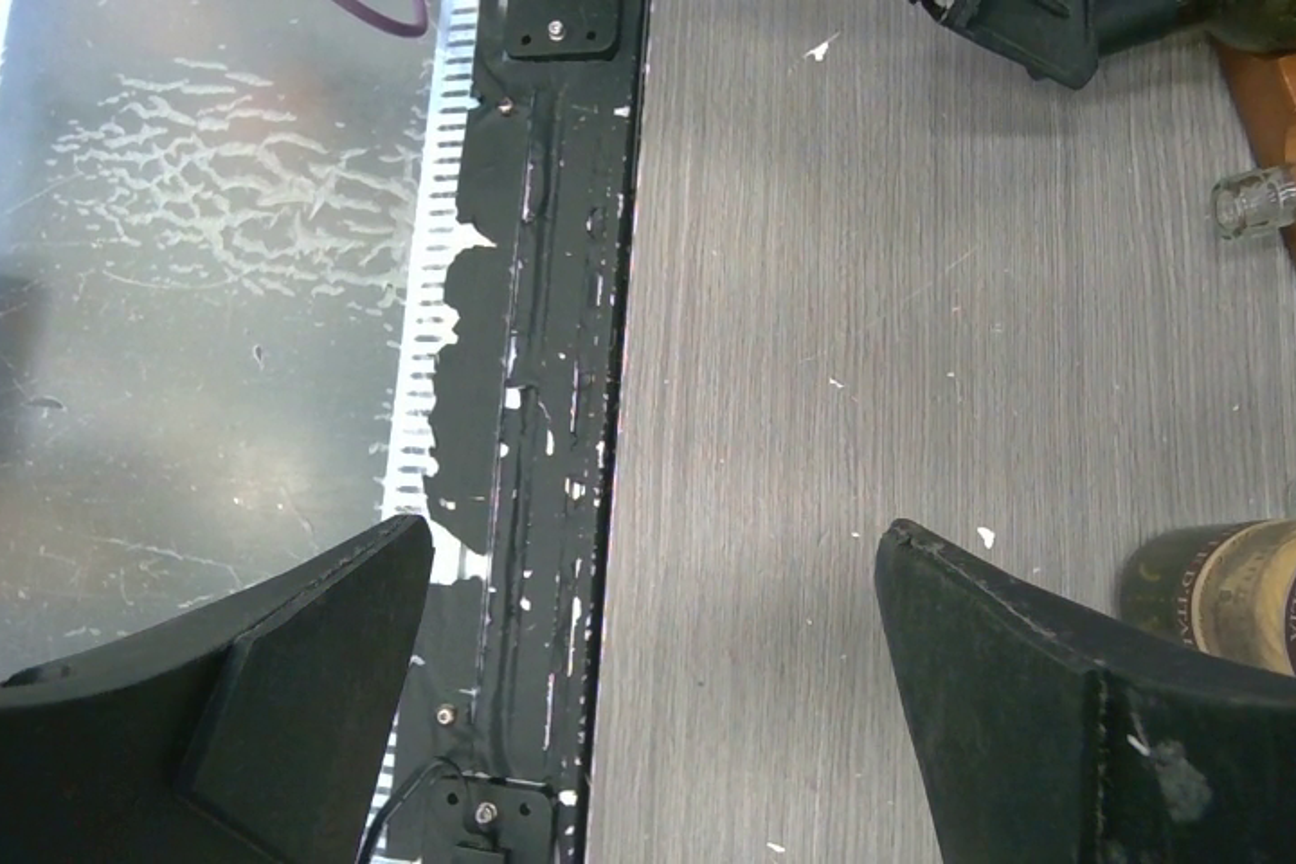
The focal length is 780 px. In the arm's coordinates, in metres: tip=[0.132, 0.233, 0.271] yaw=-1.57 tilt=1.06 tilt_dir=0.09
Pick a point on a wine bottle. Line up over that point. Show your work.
Wine bottle: pixel (1293, 594)
Spot straight below the gripper: (731, 563)
Offset right in the picture ≈ 0.175 m
Offset up in the picture ≈ -0.013 m
Picture right, in the arm's axes = (cos(yaw), sin(yaw)) = (cos(-1.57), sin(-1.57)) = (0.001, -1.000)
Picture up, in the arm's axes = (-sin(yaw), cos(yaw)) = (1.000, 0.001)
Move = offset right × picture right + offset up × picture up = 0.175 × (0.001, -1.000) + (-0.013) × (1.000, 0.001) = (-0.013, -0.175) m
Target = tip + move = (0.132, 0.233) + (-0.013, -0.175) = (0.119, 0.058) m
Distance to move = √((-0.013)² + (-0.175)²) = 0.175 m
Lined up already (within 0.02 m)? 0.175 ≥ 0.02, so no
